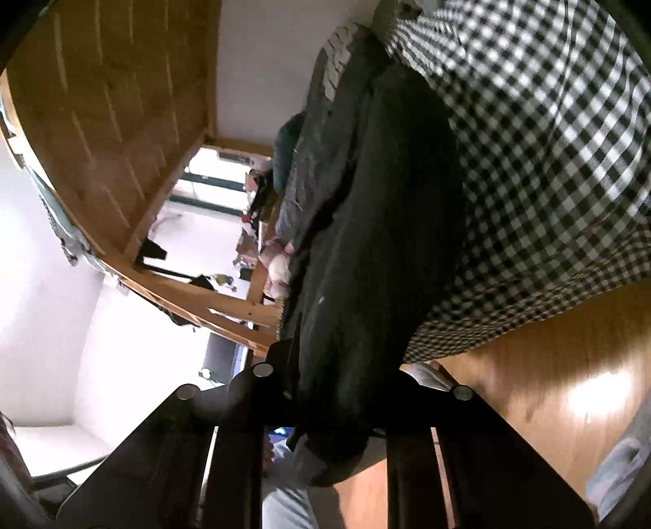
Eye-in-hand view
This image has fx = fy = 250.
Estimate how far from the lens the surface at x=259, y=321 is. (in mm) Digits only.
1200

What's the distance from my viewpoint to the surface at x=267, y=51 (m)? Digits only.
0.966

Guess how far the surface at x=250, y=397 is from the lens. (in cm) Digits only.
6.6

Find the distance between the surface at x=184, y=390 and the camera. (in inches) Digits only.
2.6

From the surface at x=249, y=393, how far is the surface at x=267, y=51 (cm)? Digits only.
151.9

